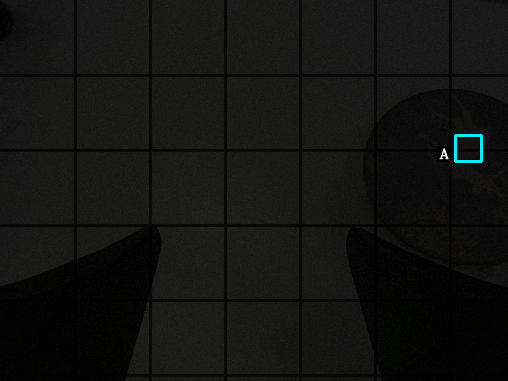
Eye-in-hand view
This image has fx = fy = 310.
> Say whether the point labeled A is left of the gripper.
no
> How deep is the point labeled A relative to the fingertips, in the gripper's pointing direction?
204 mm
